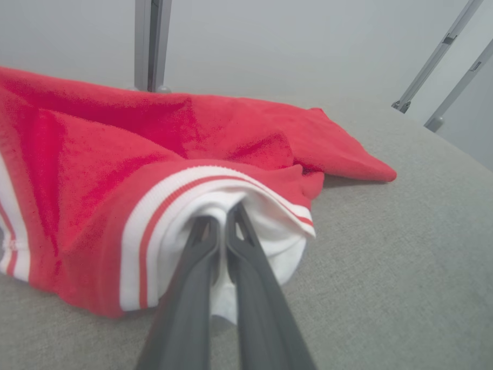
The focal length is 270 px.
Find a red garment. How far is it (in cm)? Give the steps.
Pixel: (79, 157)
Edges: (116, 316), (145, 92)
Span in the image = sqrt((145 - 116)^2 + (316 - 92)^2) = 226 px
Real span ≈ 11.2 cm
Distance = focal length * real span / span in the image = 270 * 11.2 / 226 = 13.4 cm
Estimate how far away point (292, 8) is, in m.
0.613
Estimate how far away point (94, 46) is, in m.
0.502
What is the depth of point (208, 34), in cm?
58.4
